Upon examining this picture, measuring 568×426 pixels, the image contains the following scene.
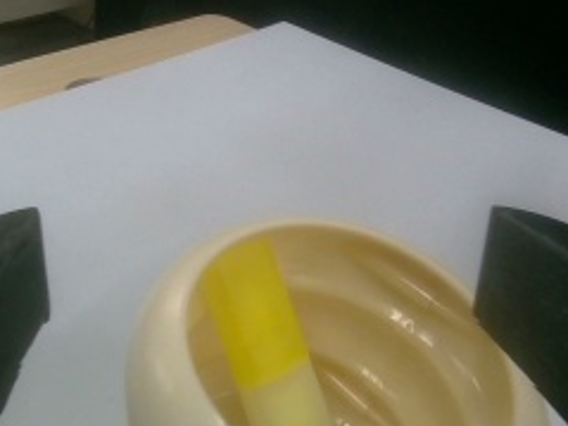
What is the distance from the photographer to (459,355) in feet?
0.51

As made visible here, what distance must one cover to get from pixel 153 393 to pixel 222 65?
0.39 m

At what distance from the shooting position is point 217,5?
1158 millimetres

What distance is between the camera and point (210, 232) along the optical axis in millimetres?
291

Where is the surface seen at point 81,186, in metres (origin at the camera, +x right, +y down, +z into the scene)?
(-0.122, -0.016, 0.297)

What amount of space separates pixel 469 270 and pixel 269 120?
180 millimetres

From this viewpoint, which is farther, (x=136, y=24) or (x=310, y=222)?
(x=136, y=24)

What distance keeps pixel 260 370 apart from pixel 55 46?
186.5 centimetres

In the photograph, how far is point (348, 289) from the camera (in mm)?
170

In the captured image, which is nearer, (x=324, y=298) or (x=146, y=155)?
(x=324, y=298)

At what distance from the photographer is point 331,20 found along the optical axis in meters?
0.83

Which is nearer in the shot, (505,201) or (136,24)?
(505,201)

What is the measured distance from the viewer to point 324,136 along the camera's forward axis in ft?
1.31

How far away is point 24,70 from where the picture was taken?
0.43 metres

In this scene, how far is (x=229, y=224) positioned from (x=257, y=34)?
30.1cm

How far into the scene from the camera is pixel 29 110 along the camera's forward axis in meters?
0.34

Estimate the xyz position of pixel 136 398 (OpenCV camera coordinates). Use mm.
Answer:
(-33, 41, 112)
